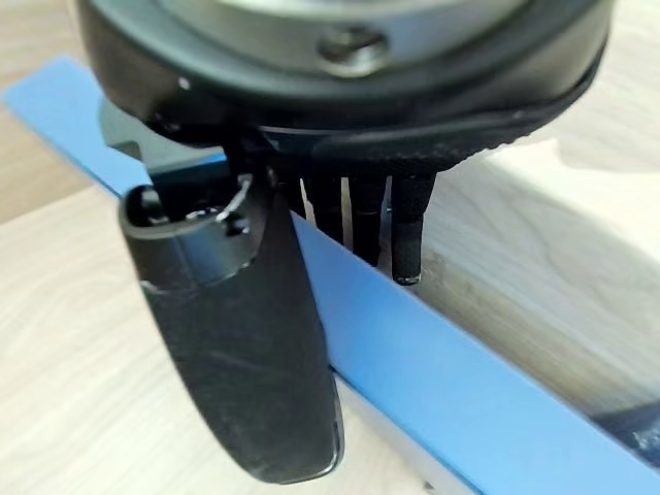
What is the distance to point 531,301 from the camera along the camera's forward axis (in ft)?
0.489

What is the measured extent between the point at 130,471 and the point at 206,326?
25.2 cm

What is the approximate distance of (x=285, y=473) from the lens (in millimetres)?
89

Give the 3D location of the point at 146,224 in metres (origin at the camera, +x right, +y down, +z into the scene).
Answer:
(-0.034, -0.006, 0.058)

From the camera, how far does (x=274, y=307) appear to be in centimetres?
6.5

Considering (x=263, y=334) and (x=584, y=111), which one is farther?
(x=584, y=111)

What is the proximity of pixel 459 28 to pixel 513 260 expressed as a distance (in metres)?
0.123

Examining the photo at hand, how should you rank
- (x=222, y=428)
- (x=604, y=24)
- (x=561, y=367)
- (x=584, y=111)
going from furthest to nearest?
(x=561, y=367) > (x=584, y=111) > (x=222, y=428) > (x=604, y=24)

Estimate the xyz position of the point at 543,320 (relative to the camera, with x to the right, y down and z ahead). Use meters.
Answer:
(0.103, 0.030, 0.149)

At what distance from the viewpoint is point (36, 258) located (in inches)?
12.84

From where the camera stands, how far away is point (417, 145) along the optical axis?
0.060 metres

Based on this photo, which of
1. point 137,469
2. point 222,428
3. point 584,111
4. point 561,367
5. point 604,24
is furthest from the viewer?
point 137,469

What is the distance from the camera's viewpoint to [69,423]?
0.243 metres

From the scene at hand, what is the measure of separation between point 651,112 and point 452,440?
4.56 inches

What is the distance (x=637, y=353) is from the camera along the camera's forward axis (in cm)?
13.1

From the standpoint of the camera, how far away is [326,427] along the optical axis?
0.282 feet

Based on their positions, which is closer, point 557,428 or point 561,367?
point 557,428

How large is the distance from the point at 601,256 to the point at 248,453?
144 millimetres

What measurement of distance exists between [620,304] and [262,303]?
14.6 cm

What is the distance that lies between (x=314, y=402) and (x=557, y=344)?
135mm

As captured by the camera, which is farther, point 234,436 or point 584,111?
point 584,111

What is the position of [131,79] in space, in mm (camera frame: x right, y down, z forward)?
(-32, -29, 51)

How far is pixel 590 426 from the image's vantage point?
8.3 cm
